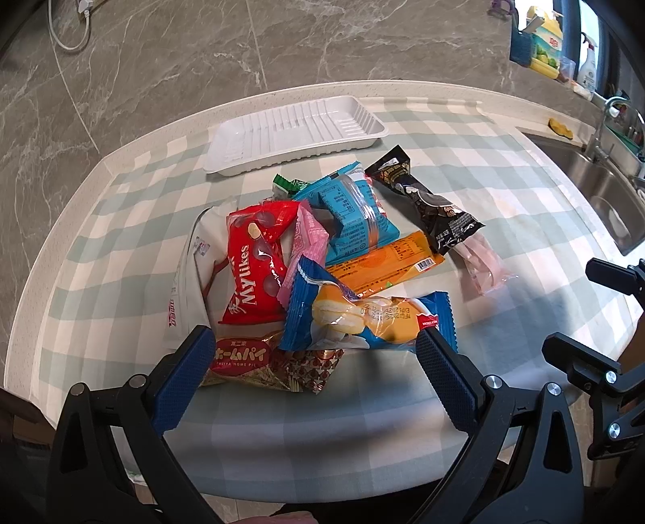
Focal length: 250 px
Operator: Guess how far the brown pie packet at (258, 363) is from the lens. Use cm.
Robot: 16.5
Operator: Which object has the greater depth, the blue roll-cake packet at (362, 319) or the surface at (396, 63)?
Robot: surface at (396, 63)
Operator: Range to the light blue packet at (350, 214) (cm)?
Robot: 20.3
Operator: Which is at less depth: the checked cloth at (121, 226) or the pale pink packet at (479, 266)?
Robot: pale pink packet
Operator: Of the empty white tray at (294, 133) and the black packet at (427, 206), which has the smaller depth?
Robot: black packet
